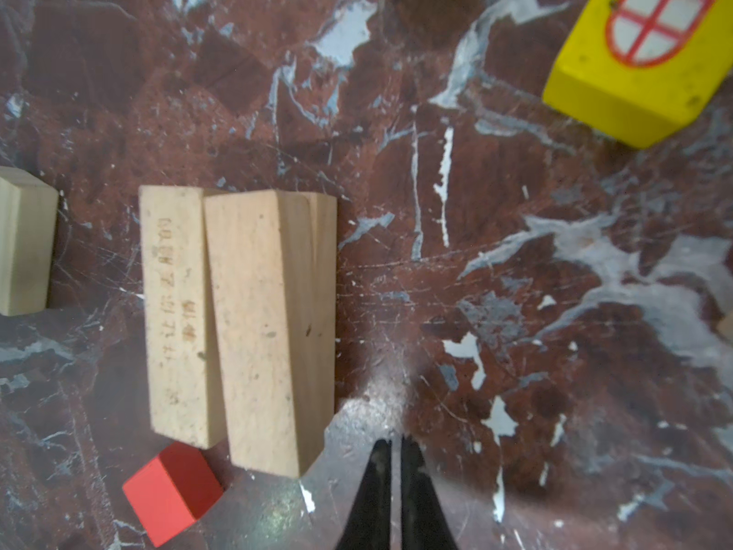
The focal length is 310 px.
Q: In standard pixel coordinates, does the red cube seen at 172,489 have a larger x-coordinate than the yellow cube seen at 646,60?
A: no
Q: If this image were projected onto a thin screen and watched from in front of the screen, would the red cube seen at 172,489 appear to the right or left of the yellow cube seen at 646,60?
A: left
Q: With a dark bar growing down from the image's top, would the red cube seen at 172,489 stay uncovered longer than the yellow cube seen at 646,60?
A: yes
Q: Suppose a leash fixed at the camera lets a toy go as far as the yellow cube seen at 646,60 at most. Could the toy get to the red cube seen at 172,489?
A: no
Q: If a ripple spread out evenly in all directions from the camera, which object would it pass first, the yellow cube seen at 646,60 or the red cube seen at 172,489?
A: the yellow cube
